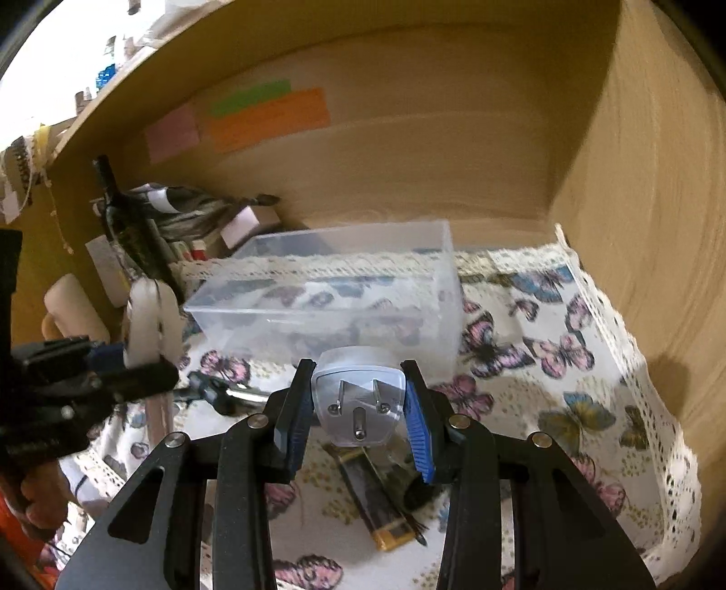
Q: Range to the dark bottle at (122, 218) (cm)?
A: 29.0
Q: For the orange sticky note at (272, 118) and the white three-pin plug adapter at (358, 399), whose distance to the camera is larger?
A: orange sticky note
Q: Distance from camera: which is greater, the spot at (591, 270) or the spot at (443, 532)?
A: spot at (591, 270)
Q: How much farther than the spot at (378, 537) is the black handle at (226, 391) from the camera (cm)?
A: 10.5
